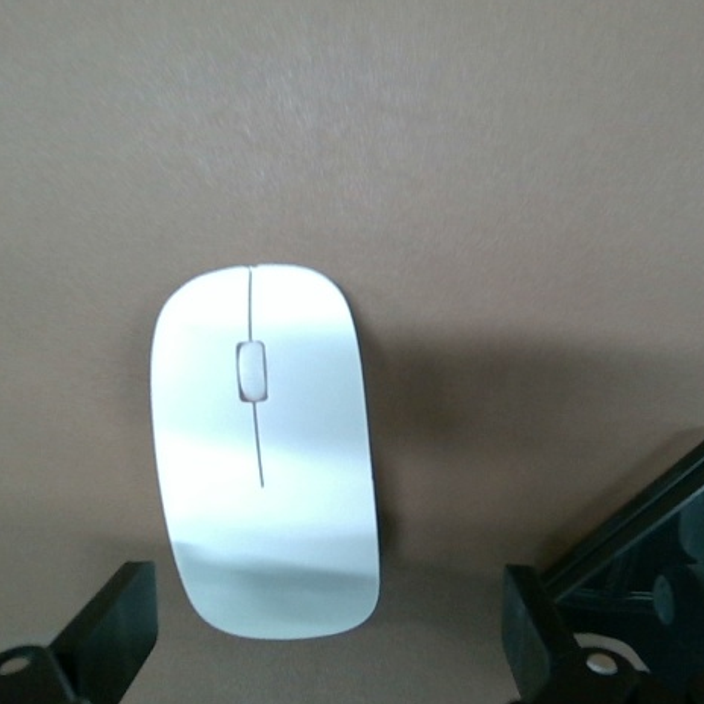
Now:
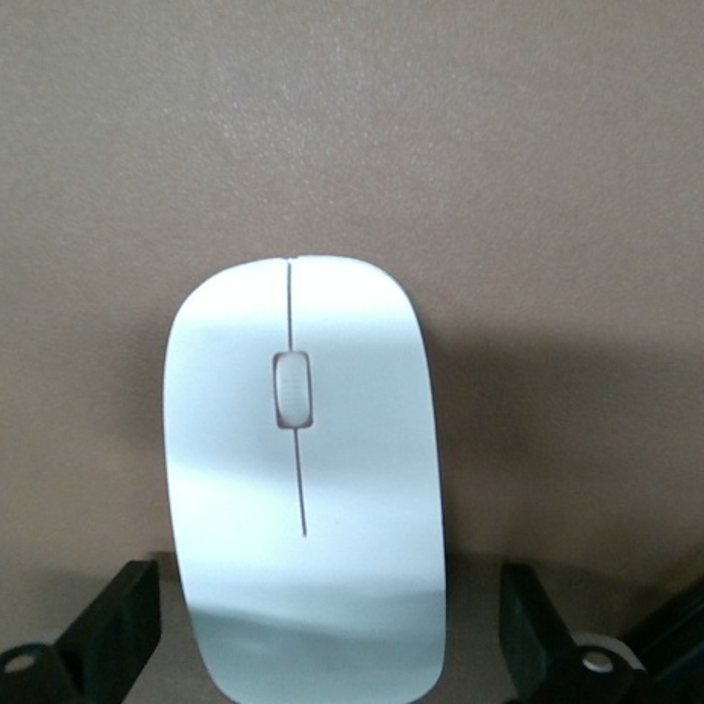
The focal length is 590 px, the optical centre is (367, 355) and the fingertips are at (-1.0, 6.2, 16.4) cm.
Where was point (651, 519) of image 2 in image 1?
[553, 479]
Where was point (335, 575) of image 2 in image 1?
[287, 520]
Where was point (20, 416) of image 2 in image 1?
[36, 395]
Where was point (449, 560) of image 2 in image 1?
[380, 512]
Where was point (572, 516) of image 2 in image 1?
[487, 478]
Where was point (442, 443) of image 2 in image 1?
[378, 418]
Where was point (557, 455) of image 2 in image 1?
[474, 428]
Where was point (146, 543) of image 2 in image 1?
[141, 499]
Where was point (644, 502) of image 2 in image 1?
[547, 465]
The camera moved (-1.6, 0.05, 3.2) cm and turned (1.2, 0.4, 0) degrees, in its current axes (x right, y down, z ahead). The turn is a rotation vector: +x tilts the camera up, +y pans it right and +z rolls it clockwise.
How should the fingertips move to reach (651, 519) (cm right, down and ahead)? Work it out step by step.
Same point in image 1: (553, 479)
Lens distortion: small
Corrected for the turn = (553, 479) rotated by (-1.2, -0.4, 0) degrees = (549, 492)
Parallax in x = 549 - 651 = -102 px
Pixels from centre = 549 - 367 = 182 px
Depth = (focal length * move right - pixels from centre * move ahead) / parallax = (590 * (-1.6) - 182 * 3.2) / (-102) = (-944 - 582.4) / (-102) = -1526.4 / (-102) = 15.0 cm
Right of the camera = (x - centre x) * depth / focal length = (651 - 367) * 15.0 / 590 = 7.2 cm
Down from the camera = (y - centre y) * depth / focal length = (519 - 355) * 15.0 / 590 = 4.2 cm
From the fingertips = (right, down, depth) - fingertips = (7.2, 4.2, 15.0) - (-1.0, 6.2, 16.4) = (8.2, -2.0, -1.4) cm
Between the fingers? no
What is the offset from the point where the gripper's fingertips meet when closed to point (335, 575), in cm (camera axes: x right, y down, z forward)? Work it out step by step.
Same point in image 1: (287, 520)
Lens distortion: small
Corrected for the turn = (287, 520) rotated by (-1.2, -0.4, 0) degrees = (282, 534)
Parallax in x = 282 - 335 = -53 px
Pixels from centre = 282 - 367 = -85 px
Depth = (focal length * move right - pixels from centre * move ahead) / parallax = (590 * (-1.6) - (-85) * 3.2) / (-53) = (-944 - (-272)) / (-53) = -672 / (-53) = 12.7 cm
Right of the camera = (x - centre x) * depth / focal length = (335 - 367) * 12.7 / 590 = -0.7 cm
Down from the camera = (y - centre y) * depth / focal length = (575 - 355) * 12.7 / 590 = 4.7 cm
From the fingertips = (right, down, depth) - fingertips = (-0.7, 4.7, 12.7) - (-1.0, 6.2, 16.4) = (0.3, -1.5, -3.7) cm
Between the fingers? maybe
